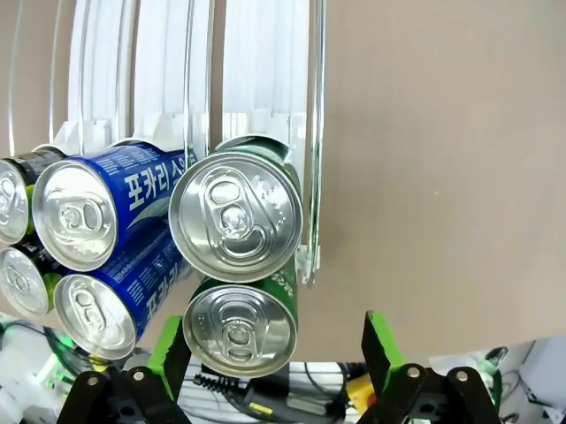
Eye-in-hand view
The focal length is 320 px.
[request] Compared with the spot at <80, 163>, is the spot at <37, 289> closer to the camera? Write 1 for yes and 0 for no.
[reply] 0
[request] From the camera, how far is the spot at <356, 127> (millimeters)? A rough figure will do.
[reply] ~243 millimeters
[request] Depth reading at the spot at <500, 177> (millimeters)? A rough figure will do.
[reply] ~250 millimeters
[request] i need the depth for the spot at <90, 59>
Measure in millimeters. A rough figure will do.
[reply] ~220 millimeters
